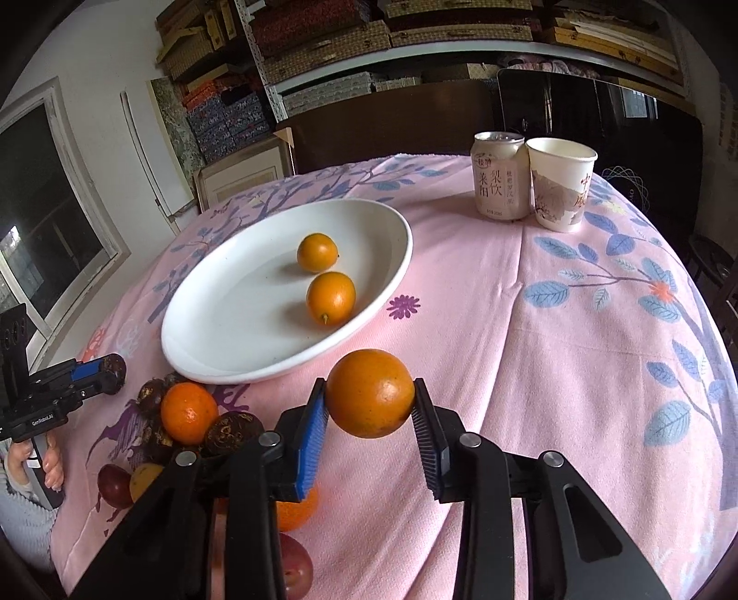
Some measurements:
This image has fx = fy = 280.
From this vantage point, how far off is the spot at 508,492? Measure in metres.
0.052
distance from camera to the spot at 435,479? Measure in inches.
2.6
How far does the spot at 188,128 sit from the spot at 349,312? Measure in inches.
68.2
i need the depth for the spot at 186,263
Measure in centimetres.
41.3
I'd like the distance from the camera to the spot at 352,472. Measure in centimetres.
13.8
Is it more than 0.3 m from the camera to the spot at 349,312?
nope
